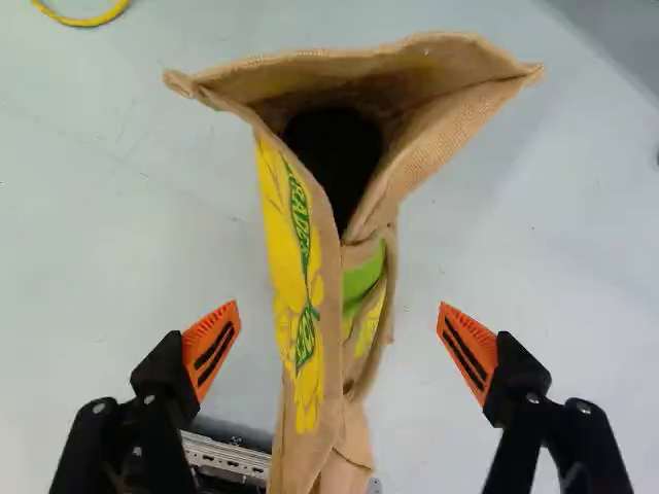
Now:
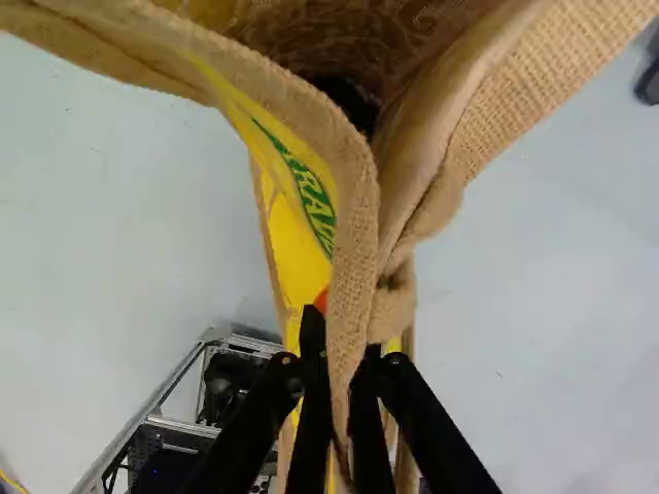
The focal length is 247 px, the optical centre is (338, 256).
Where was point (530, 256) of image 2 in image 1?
[534, 342]
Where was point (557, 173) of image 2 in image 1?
[569, 248]
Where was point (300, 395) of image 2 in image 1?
on the gripper
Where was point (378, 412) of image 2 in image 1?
on the gripper
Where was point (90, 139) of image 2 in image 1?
out of view
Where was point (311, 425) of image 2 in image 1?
on the gripper
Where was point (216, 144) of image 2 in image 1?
[149, 188]
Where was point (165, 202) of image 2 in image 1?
[80, 254]
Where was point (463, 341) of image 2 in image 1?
[452, 437]
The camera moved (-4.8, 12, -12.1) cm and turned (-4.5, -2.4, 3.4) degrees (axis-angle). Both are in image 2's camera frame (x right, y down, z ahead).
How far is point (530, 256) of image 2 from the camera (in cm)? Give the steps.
In image 1: (534, 342)
Lens distortion: small
Corrected for the turn = (534, 342) rotated by (4.5, 2.4, -3.4) degrees = (551, 311)
Shift in y = 311 - 256 = 55 px
Pixels from centre = 311 - 256 = 55 px
Depth = (focal length × move down - pixels from centre × move ahead) / shift = (247 × 12 - 55 × (-12.1)) / 55 = (2964 - (-665.5)) / 55 = 3629.5 / 55 = 66.0 cm
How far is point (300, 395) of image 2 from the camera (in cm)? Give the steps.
In image 1: it moves with the camera, so can't triangulate
Depth ≈ 12.8 cm
